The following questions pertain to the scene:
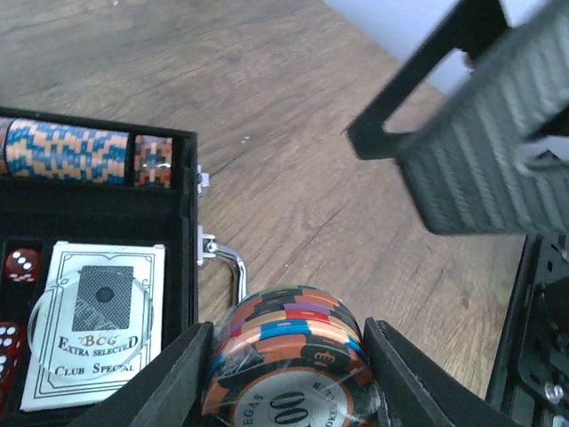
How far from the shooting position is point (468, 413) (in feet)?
0.168

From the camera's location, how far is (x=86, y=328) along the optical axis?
0.627 ft

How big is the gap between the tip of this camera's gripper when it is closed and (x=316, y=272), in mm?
202

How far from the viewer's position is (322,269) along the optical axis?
0.980 ft

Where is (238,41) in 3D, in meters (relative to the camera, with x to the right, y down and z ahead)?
(-0.061, -0.215, 0.425)

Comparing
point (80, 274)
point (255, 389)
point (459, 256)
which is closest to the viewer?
point (255, 389)

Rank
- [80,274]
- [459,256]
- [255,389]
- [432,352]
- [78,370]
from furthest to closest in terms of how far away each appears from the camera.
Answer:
1. [459,256]
2. [432,352]
3. [80,274]
4. [78,370]
5. [255,389]

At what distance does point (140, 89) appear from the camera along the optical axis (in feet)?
1.100

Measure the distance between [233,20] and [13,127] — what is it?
31.5cm

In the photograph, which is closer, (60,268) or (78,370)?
(78,370)

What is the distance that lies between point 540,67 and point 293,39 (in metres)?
0.476

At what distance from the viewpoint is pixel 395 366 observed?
0.224ft

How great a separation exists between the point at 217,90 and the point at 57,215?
205 millimetres

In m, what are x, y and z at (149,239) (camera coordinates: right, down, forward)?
(-0.100, 0.017, 0.252)

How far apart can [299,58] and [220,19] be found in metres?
0.110

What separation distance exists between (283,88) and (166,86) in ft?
0.433

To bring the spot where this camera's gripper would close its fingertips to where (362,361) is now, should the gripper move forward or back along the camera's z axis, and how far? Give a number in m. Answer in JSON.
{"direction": "back", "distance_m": 0.019}

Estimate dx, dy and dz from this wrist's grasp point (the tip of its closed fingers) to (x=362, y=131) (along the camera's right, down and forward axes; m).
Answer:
(0.030, -0.069, 0.046)

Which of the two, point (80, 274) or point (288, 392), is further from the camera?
point (80, 274)

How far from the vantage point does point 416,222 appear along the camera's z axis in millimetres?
367

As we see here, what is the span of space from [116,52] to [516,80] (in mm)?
393

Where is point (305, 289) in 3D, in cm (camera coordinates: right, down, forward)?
(0.5, 1.9, 9.3)

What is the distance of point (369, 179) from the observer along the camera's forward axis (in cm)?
37.7

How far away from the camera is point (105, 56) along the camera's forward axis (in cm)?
34.1

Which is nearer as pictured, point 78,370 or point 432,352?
point 78,370

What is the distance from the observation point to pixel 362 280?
0.307 meters

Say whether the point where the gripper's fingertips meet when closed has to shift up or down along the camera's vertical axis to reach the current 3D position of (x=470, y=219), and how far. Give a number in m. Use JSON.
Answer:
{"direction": "up", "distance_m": 0.034}
